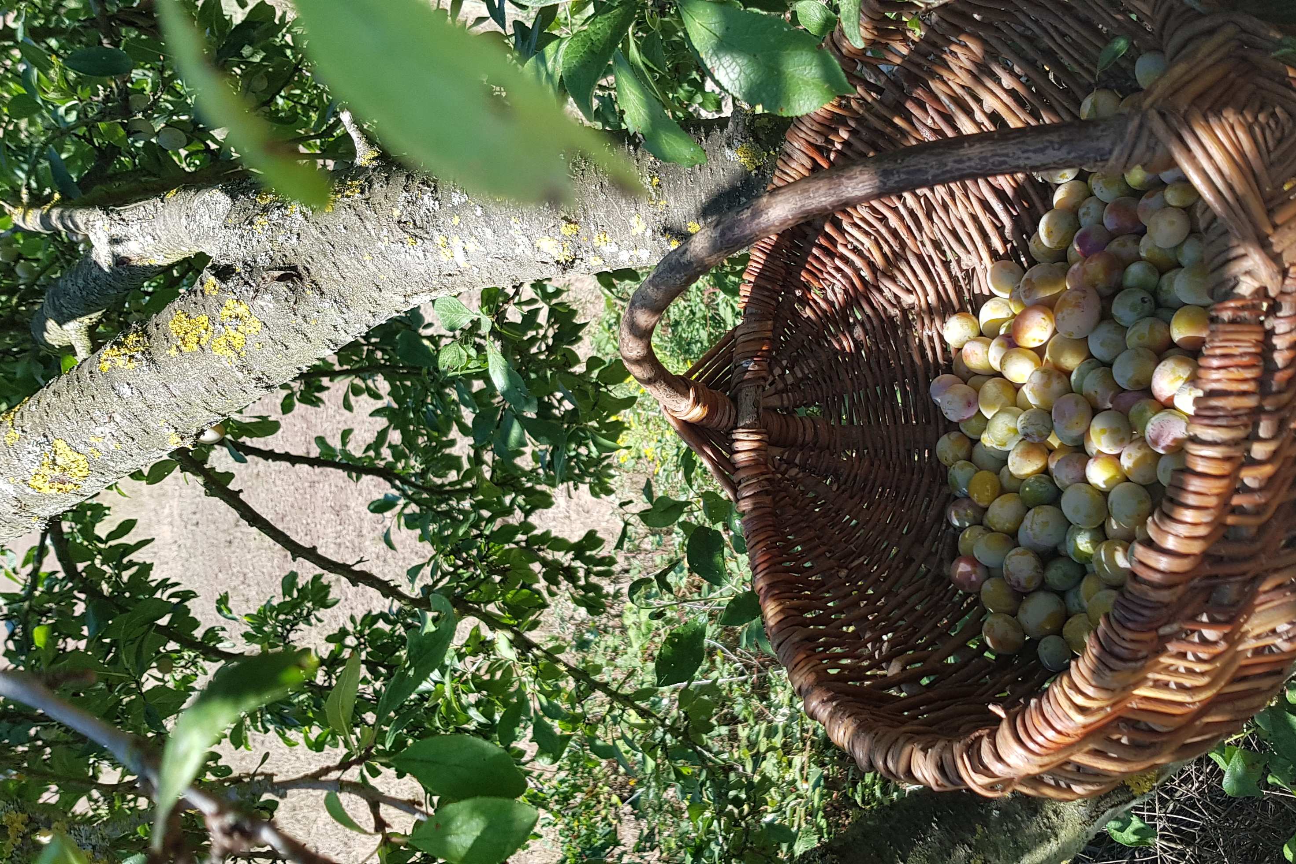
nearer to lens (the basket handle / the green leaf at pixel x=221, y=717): the green leaf
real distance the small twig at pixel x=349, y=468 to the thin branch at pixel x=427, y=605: 0.204 meters
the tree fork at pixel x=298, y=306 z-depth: 0.796 meters
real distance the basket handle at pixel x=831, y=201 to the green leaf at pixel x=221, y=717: 0.379 meters
